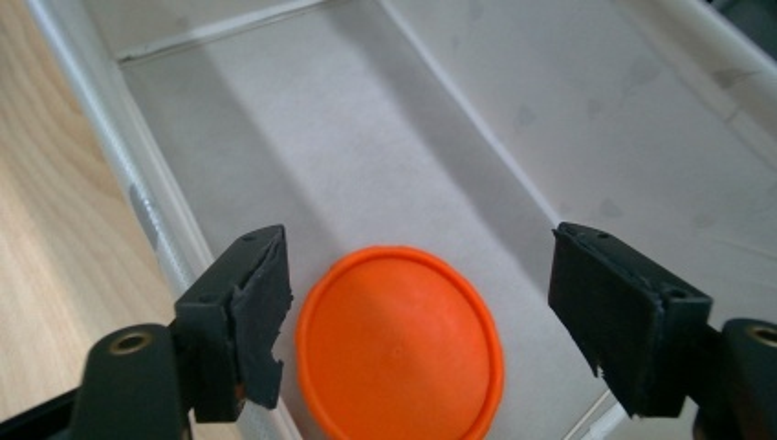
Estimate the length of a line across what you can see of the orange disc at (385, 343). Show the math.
Actual size ≈ 14.4 cm
Opposite edges: (297, 343), (499, 343)
Size in the image = 499 - 297 = 202 px
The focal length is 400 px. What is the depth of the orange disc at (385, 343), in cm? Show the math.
Depth = focal length × actual size / size in the image = 400 × 14.4 / 202 = 28.5 cm
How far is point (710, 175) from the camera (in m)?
0.24
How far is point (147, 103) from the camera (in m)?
0.33
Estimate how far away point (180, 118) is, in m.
0.33
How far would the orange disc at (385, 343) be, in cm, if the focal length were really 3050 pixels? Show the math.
Depth = focal length × actual size / size in the image = 3050 × 14.4 / 202 = 217.4 cm
